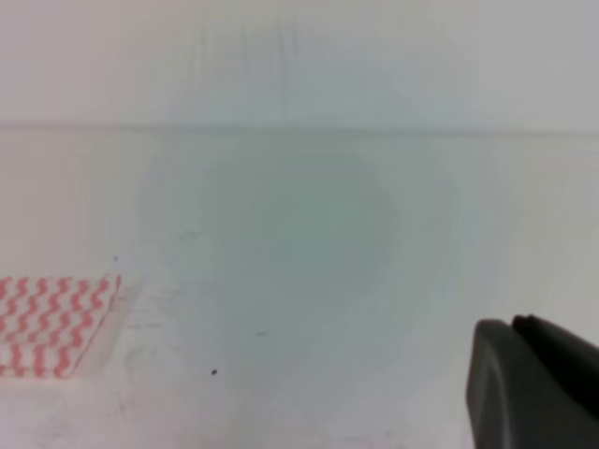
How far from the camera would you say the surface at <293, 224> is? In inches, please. About 20.5 in from the camera.
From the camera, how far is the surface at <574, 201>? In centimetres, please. That's 55.3 cm.
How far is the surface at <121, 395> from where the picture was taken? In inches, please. Its depth is about 13.5 in.
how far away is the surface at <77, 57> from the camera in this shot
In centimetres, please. I'd say 70.3 cm.
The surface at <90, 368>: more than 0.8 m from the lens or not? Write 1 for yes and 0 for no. 0
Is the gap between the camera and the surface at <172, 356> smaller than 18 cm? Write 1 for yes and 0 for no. 0
